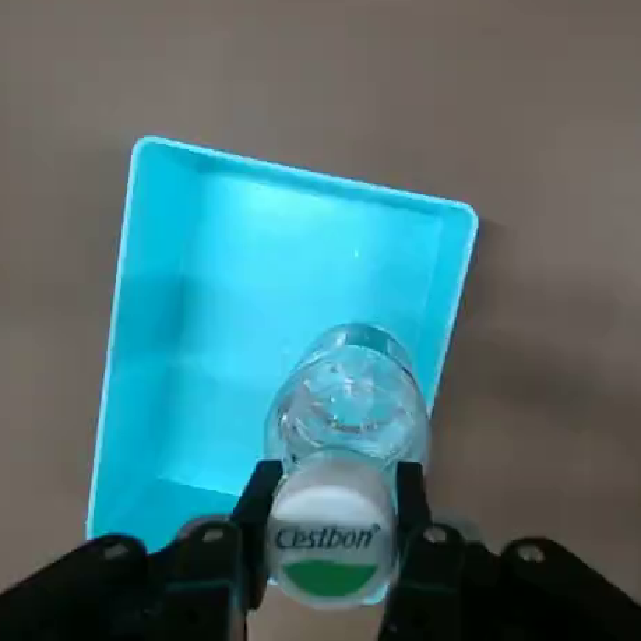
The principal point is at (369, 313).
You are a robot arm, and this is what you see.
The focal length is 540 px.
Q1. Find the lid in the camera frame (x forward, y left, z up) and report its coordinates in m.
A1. (0.122, 0.009, -0.047)

